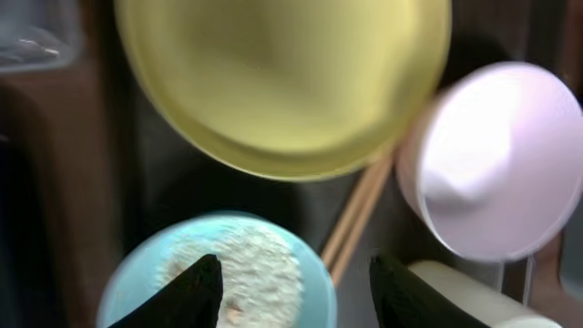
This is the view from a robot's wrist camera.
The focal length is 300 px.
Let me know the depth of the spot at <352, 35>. 18.9 cm.
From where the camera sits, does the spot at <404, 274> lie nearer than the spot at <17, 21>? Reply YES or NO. YES.
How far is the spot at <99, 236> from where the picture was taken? 18.0 cm.
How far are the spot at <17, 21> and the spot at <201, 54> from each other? 9.2 cm.
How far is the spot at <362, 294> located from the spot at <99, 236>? 18.4 cm.
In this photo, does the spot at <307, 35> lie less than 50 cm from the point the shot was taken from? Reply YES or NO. YES.
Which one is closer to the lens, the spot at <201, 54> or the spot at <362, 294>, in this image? The spot at <201, 54>.
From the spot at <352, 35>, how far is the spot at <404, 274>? 16.0 cm.
